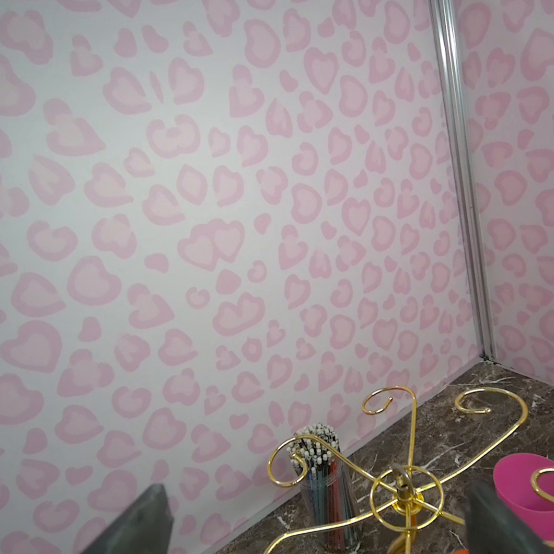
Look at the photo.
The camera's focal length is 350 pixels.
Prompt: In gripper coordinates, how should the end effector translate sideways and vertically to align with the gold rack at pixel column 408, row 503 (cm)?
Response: 7.6 right, then 16.1 down

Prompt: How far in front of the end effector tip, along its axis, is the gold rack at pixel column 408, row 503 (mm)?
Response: 114

